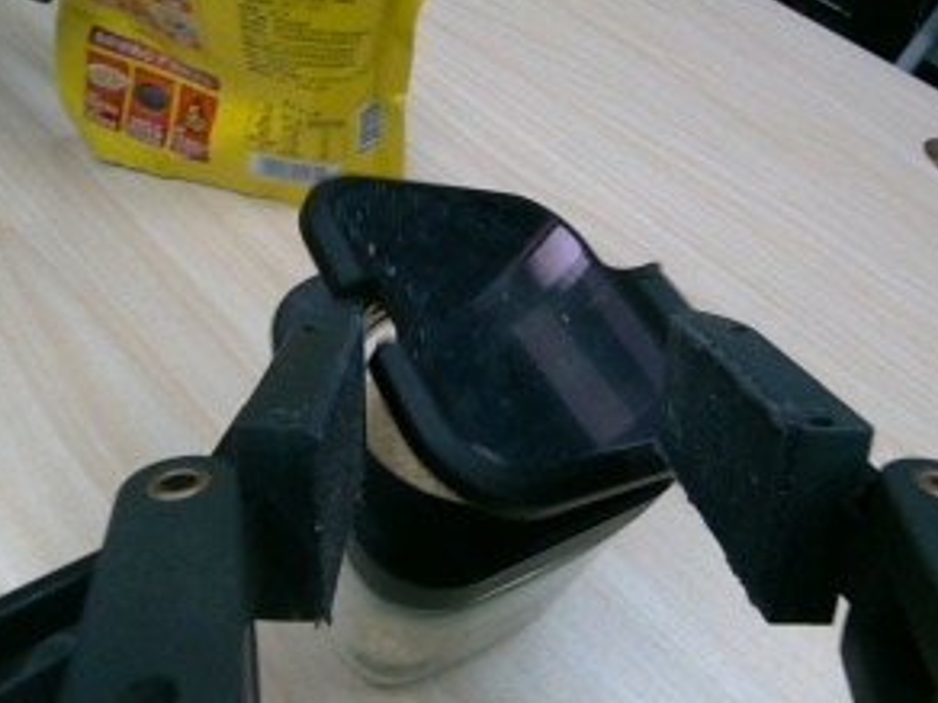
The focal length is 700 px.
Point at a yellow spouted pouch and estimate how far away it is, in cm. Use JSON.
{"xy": [236, 33], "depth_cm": 22.6}
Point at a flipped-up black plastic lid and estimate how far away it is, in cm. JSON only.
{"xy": [518, 373], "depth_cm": 13.2}
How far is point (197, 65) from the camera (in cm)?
24.7
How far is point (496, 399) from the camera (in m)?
0.127
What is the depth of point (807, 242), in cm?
33.7
